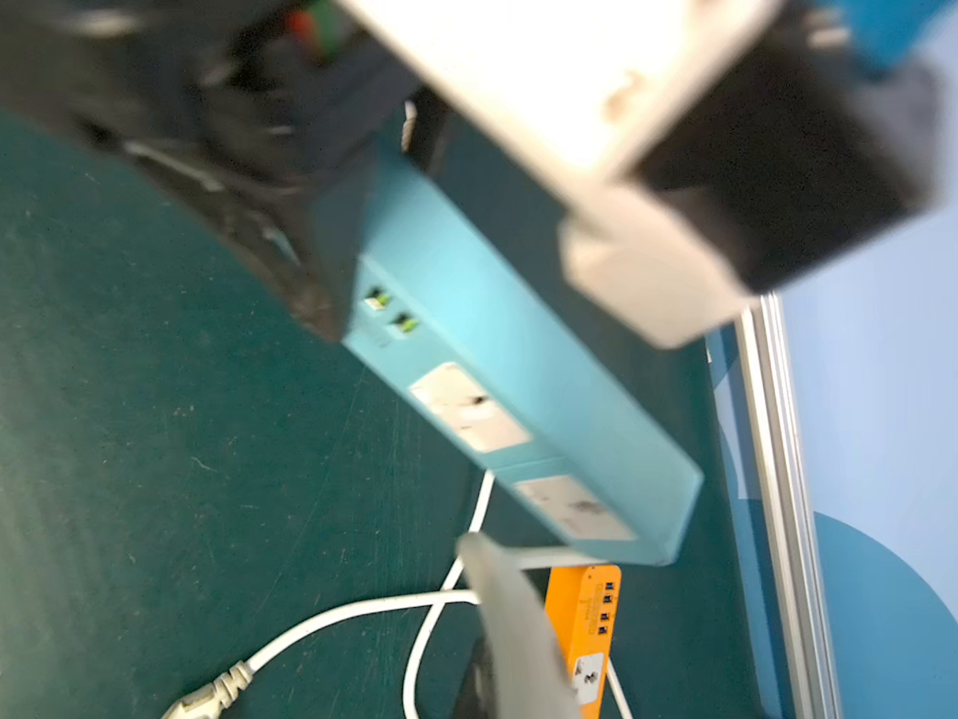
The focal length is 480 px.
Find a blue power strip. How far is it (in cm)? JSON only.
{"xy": [454, 332], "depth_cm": 11.7}
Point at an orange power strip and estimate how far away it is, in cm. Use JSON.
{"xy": [582, 592], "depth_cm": 36.4}
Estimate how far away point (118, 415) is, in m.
0.25
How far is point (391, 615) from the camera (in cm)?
31.9
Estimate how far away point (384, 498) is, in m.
0.32
